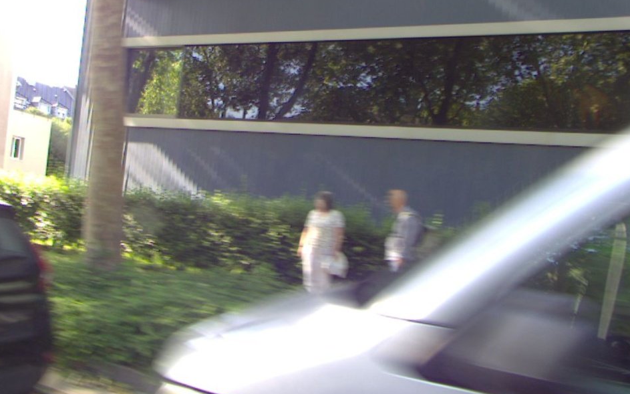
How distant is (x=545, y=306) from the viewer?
1421mm

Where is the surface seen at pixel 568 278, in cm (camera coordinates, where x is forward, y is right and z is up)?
(140, 50, -16)

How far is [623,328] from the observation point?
143 cm

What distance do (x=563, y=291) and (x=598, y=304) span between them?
0.08 meters

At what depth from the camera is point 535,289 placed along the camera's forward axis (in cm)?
143

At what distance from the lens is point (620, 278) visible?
1.38 meters

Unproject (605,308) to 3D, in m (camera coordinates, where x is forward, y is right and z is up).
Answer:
(1.39, 0.56, -0.21)

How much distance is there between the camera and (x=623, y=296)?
1380mm

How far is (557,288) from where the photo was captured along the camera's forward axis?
1415mm

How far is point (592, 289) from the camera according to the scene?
1443 millimetres

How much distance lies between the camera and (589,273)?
1491 mm

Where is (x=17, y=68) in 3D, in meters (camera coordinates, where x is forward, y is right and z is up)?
(35.73, -16.94, 7.01)

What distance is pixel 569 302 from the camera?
1.38 m
